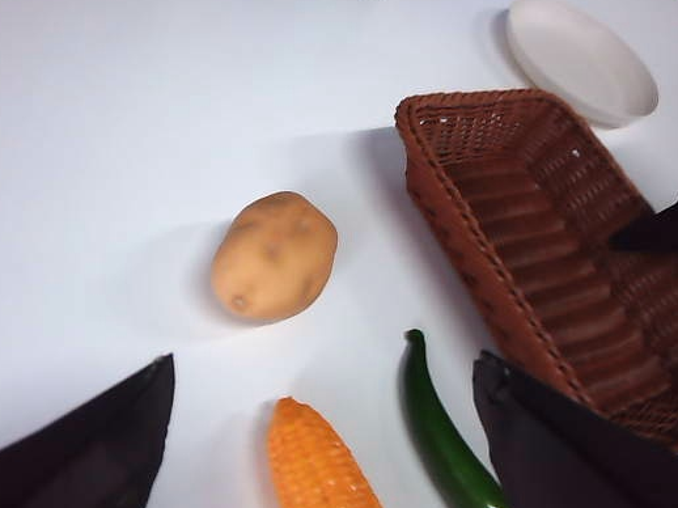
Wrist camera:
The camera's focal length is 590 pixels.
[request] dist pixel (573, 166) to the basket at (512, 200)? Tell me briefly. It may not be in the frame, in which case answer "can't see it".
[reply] It's about 0.054 m.
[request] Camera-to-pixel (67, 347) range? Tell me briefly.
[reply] Roughly 0.316 m from the viewpoint.
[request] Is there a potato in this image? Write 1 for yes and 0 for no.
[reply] 1
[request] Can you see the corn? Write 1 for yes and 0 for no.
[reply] 1
